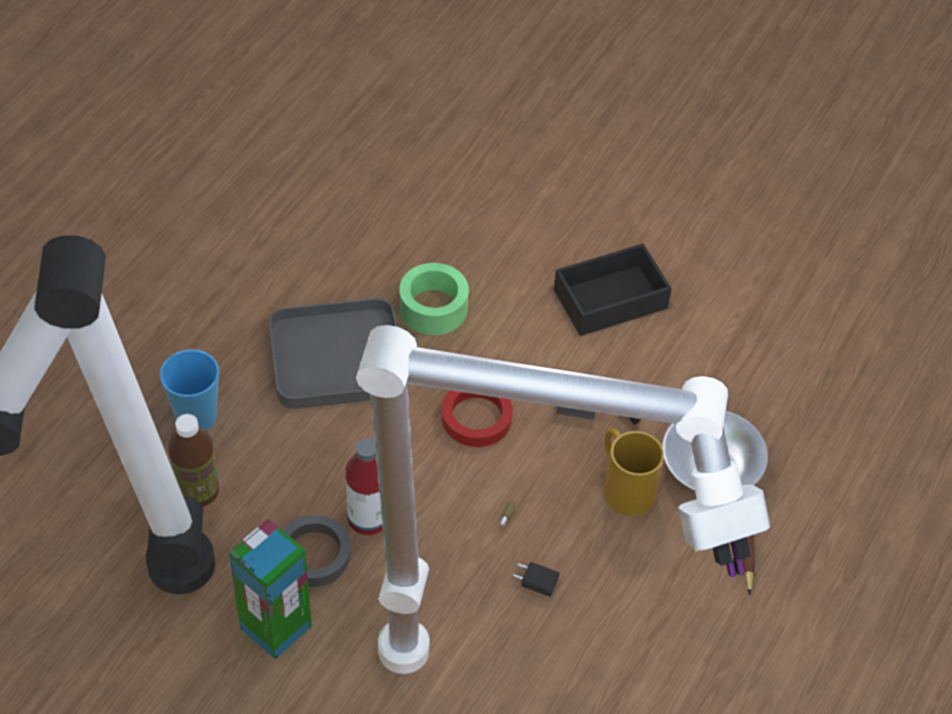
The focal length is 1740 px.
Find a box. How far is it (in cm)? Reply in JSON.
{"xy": [271, 588], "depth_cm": 222.6}
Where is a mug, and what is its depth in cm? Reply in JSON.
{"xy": [638, 461], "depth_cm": 254.4}
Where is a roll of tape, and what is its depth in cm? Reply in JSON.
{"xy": [330, 531], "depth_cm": 247.7}
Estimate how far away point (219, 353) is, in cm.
268.4
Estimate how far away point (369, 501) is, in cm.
242.3
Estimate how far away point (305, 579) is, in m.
2.294
